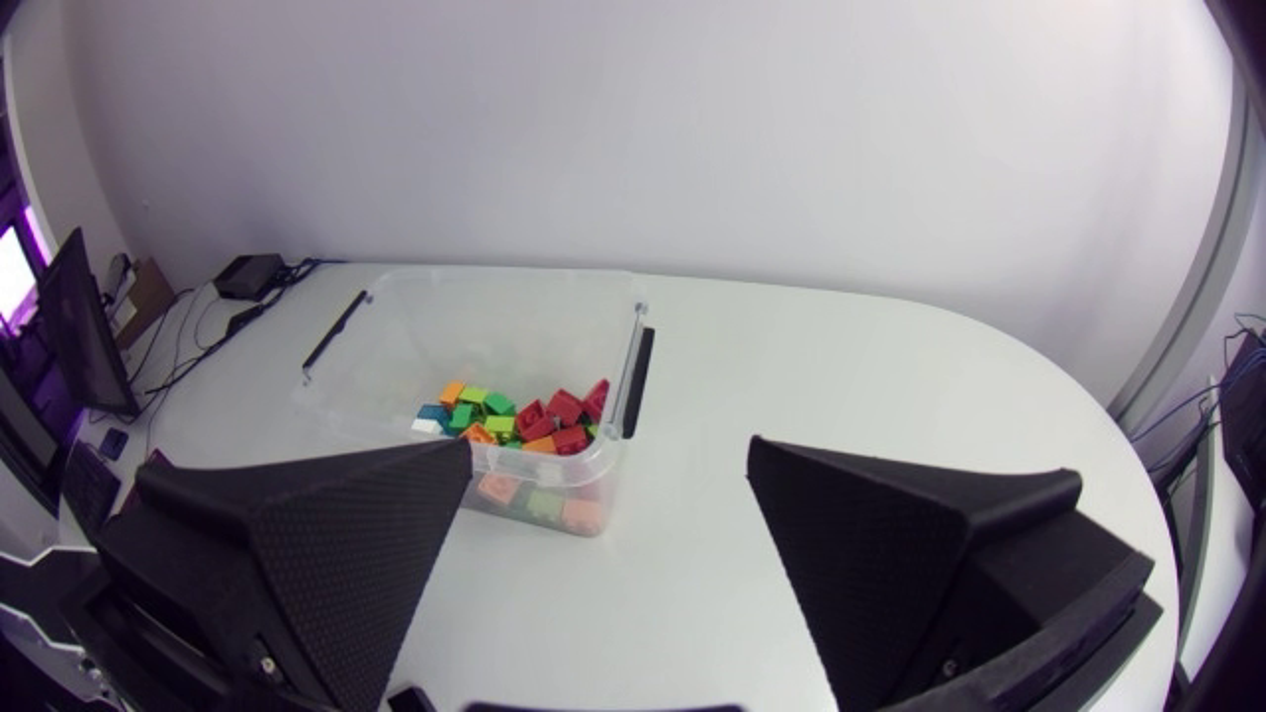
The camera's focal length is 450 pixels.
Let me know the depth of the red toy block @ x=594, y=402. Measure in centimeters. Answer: approximately 43.6 centimetres
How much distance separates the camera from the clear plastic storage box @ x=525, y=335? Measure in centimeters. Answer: approximately 43.1 centimetres
